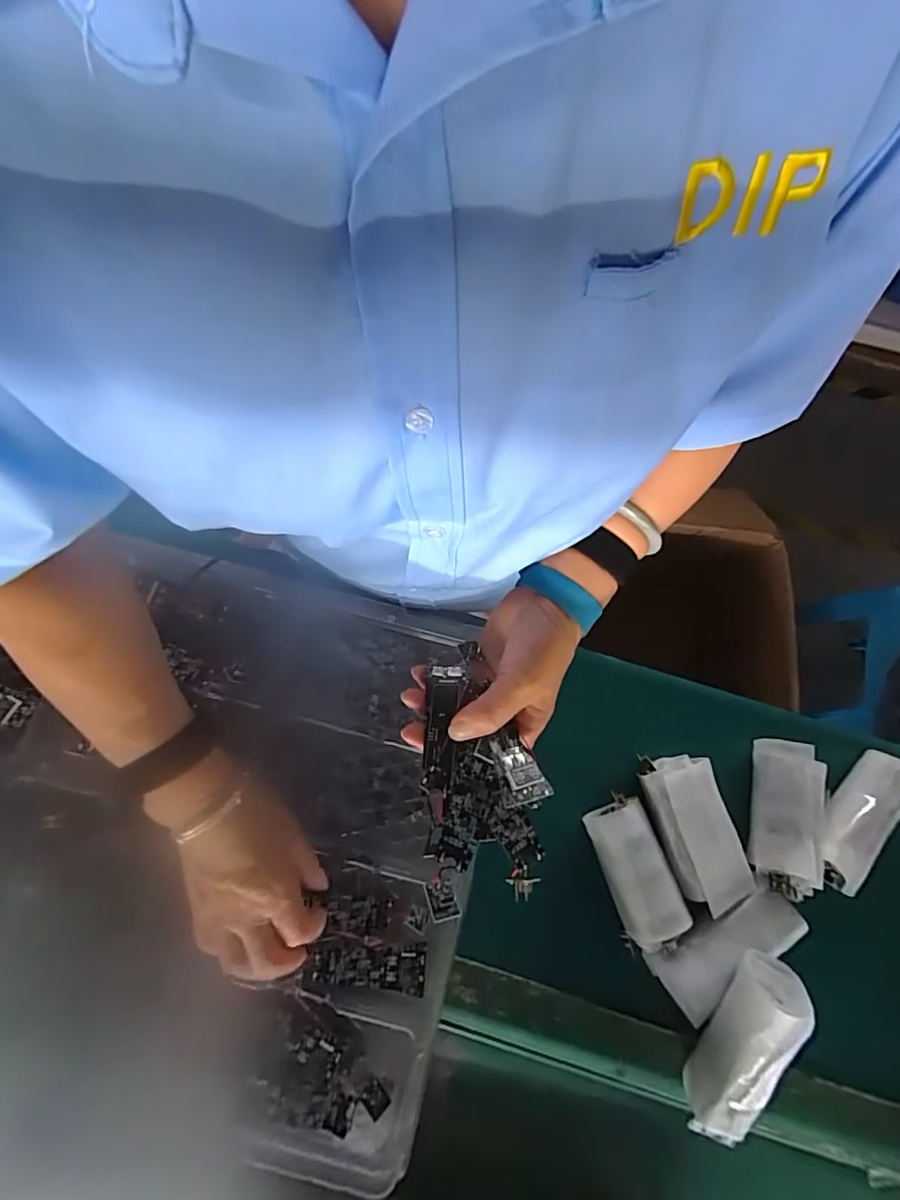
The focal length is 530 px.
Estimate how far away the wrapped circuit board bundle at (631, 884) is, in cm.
46.1
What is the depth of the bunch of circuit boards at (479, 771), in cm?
33.1
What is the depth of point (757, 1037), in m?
0.390
